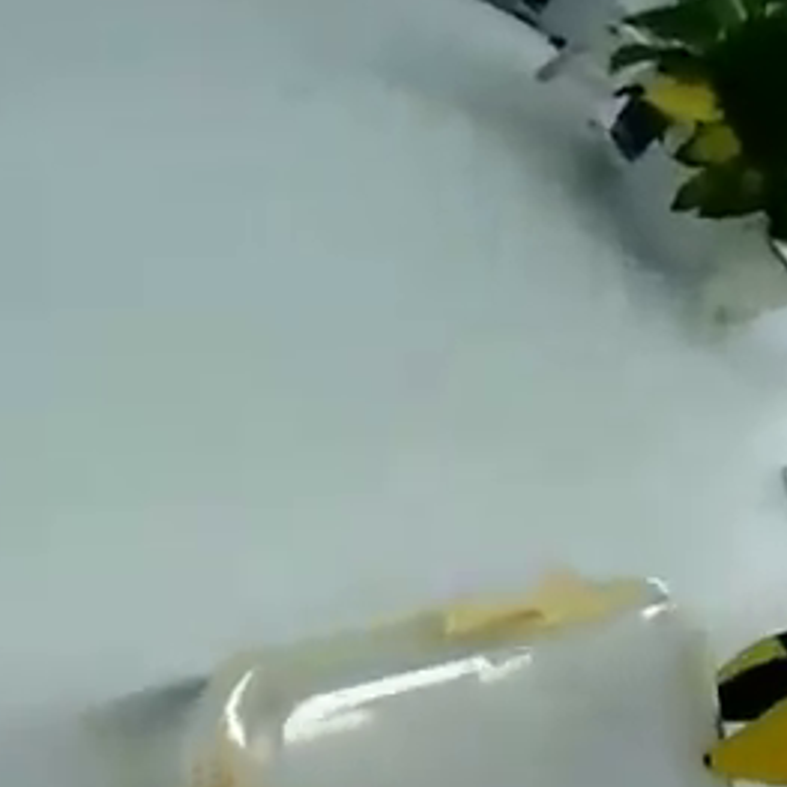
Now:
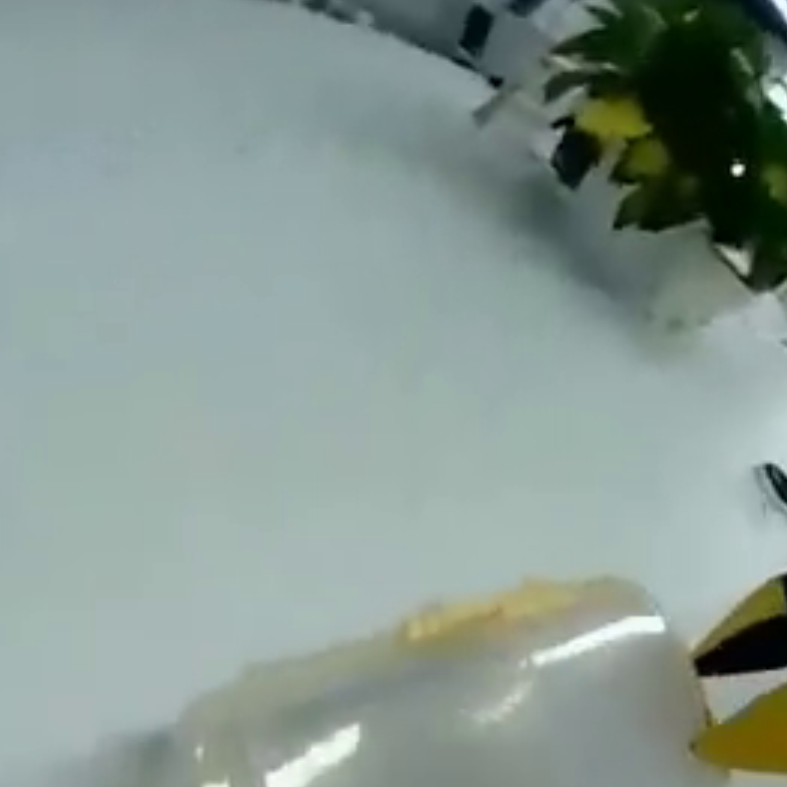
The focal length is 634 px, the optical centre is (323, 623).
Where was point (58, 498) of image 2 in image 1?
[74, 444]
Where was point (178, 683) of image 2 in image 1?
[184, 647]
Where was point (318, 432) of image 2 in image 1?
[350, 392]
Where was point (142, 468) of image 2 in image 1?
[164, 417]
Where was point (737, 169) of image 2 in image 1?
out of view
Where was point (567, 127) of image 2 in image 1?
[630, 96]
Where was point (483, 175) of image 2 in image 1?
[540, 137]
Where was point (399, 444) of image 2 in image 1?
[432, 412]
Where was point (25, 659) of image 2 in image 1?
[29, 613]
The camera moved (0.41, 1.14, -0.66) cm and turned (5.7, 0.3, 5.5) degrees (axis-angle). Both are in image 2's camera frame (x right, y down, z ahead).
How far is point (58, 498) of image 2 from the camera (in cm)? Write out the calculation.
Match in image 1: (74, 444)
Lens distortion: too large to triangulate
Estimated depth ≈ 20.1 cm
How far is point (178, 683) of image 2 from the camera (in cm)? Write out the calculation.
Match in image 1: (184, 647)
Lens distortion: small
Corrected for the turn = (184, 647) rotated by (-5.7, -0.3, -5.5) degrees = (185, 724)
Shift in y = 724 − 683 = 41 px
Pixels from centre = 724 − 623 = 101 px
Depth = (focal length × move down − pixels from centre × move ahead) / shift = (634 × 1.14 − 101 × (-0.66)) / 41 = (722.76 − (-66.66)) / 41 = 789.42 / 41 = 19.3 cm
